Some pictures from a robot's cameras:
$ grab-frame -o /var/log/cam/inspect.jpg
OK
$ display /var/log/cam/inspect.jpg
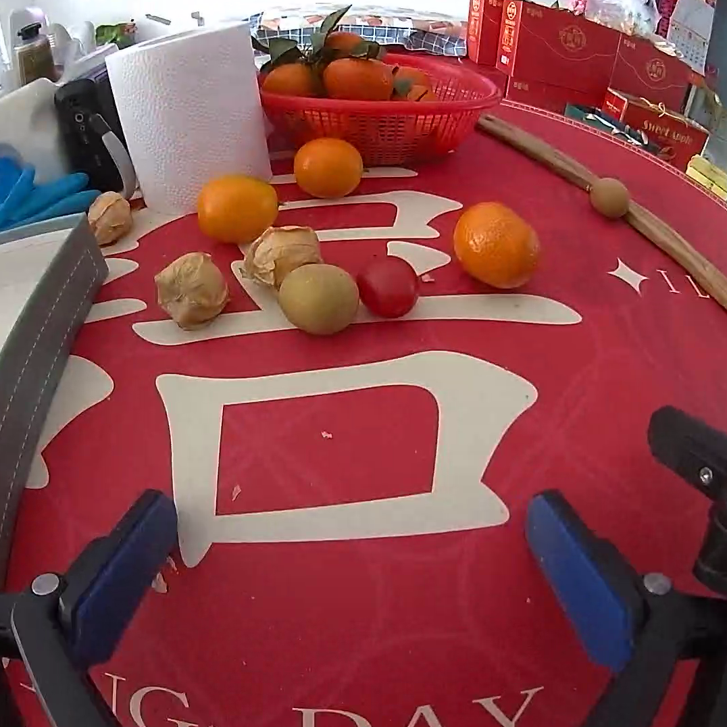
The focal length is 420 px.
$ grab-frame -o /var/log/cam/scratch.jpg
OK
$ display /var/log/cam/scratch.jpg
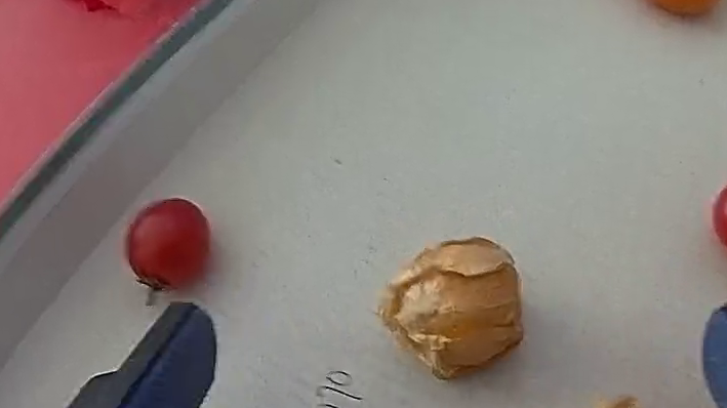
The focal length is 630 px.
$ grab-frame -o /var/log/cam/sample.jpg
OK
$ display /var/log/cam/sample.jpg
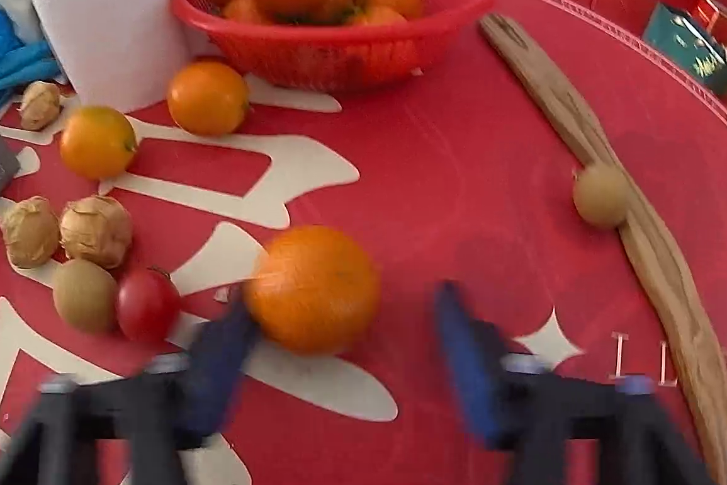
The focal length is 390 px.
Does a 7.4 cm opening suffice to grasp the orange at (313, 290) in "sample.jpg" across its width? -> yes
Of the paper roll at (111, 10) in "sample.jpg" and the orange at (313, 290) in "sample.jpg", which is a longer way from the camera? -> the paper roll
